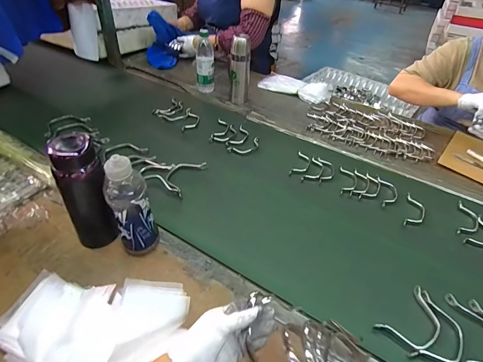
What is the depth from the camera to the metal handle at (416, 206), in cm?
75.0
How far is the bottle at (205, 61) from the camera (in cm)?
115.6
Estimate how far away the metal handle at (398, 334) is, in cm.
54.1
